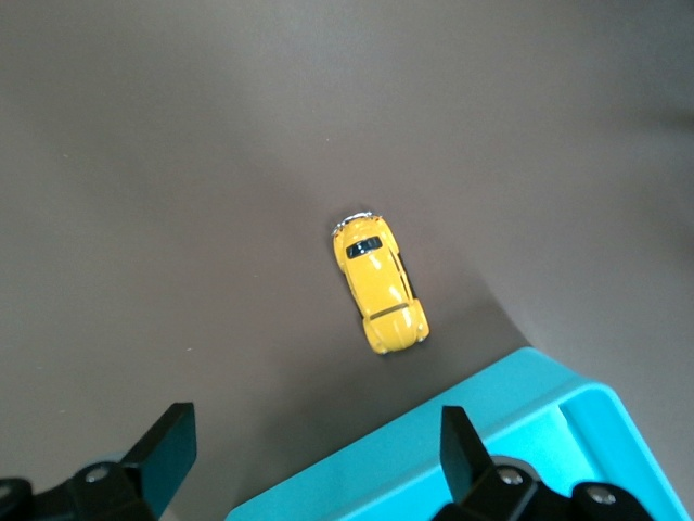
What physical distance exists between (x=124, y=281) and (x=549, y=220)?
1.124 ft

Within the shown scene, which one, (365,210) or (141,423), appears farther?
(141,423)

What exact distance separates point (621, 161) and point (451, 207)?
0.431 ft

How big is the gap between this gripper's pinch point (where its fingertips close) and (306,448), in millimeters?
215

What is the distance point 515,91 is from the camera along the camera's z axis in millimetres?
310

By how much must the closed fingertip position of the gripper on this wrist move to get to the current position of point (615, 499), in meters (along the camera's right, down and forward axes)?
(0.070, -0.007, -0.071)

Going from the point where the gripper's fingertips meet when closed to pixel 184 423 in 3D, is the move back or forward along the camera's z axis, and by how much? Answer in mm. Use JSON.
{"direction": "back", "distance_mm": 22}

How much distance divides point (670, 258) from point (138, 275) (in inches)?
16.57

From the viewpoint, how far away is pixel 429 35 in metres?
0.308

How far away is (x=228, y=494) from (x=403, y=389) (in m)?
0.180

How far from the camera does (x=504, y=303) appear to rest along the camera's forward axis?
13.02 inches

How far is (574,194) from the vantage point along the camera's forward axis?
1.042 feet

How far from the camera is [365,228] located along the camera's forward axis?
0.309 meters

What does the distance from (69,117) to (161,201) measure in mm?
96

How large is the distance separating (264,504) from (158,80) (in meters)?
0.339

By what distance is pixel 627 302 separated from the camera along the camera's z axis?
326 mm

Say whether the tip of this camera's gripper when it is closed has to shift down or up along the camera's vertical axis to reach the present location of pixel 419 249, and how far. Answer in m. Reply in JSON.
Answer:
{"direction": "up", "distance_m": 0.070}

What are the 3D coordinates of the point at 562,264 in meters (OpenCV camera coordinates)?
(0.165, 0.002, 0.324)

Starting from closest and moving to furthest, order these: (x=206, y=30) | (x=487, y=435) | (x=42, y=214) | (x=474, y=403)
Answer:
(x=487, y=435), (x=474, y=403), (x=206, y=30), (x=42, y=214)

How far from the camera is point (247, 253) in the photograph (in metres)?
0.335

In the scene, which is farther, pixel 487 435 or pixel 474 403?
pixel 474 403

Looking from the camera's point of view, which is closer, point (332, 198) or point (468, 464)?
point (468, 464)

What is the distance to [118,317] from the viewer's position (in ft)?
1.137

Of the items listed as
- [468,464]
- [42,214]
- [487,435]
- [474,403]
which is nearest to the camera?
[468,464]

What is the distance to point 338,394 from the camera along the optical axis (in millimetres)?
347

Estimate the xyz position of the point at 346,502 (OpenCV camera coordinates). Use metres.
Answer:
(-0.002, 0.146, 0.254)

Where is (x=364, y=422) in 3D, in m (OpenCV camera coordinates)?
(0.013, 0.133, 0.348)
